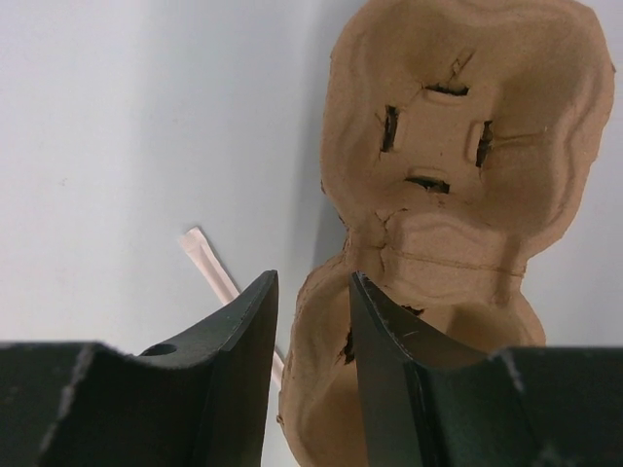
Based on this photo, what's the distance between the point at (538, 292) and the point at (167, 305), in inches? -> 8.9 inches
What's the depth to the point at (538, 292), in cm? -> 23.0 centimeters
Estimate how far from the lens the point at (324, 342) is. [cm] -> 15.9 centimeters
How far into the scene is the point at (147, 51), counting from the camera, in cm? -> 21.1 centimeters
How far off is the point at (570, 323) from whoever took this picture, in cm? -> 23.2 centimeters
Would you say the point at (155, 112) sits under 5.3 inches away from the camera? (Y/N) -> N
